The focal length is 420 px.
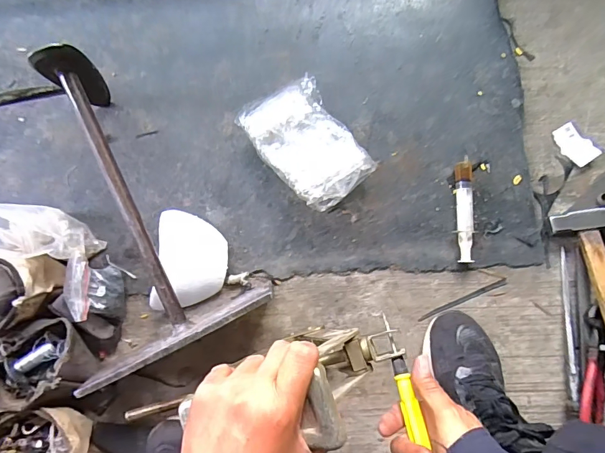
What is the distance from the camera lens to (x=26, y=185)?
0.56m

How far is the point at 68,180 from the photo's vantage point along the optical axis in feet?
1.83

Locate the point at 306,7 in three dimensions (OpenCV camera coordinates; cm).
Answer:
(0.6, -30.7, 58.7)

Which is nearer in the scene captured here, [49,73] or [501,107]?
[49,73]

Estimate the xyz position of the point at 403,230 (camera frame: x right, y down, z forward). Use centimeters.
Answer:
(13.7, 0.5, 56.9)

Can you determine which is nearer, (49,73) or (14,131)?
(49,73)

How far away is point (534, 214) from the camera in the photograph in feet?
1.87

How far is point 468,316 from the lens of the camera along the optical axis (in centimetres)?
54.5

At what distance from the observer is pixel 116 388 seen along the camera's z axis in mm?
538

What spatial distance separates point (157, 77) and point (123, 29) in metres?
0.09

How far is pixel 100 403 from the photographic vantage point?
534mm

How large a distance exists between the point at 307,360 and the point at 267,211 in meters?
0.29

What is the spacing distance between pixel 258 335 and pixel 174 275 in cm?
13.3

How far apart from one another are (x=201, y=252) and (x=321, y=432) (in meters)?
0.30

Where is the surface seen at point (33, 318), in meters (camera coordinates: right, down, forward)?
(-0.317, 0.108, 0.495)

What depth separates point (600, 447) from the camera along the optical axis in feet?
1.36

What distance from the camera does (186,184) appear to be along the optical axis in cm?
56.5

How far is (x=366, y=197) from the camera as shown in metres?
0.57

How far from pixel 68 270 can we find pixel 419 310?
44.8 cm

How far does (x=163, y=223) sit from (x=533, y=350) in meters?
0.52

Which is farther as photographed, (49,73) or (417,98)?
(417,98)
